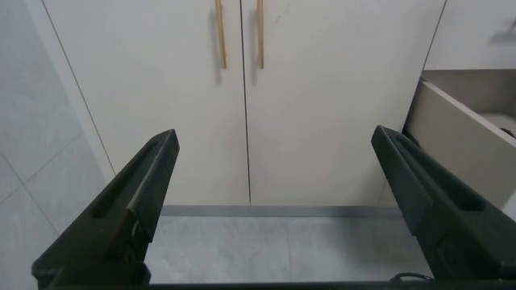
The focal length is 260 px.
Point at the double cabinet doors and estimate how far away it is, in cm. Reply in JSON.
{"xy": [242, 97], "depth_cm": 64.3}
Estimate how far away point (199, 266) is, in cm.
84.6
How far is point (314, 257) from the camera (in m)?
0.857
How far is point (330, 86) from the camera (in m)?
0.625
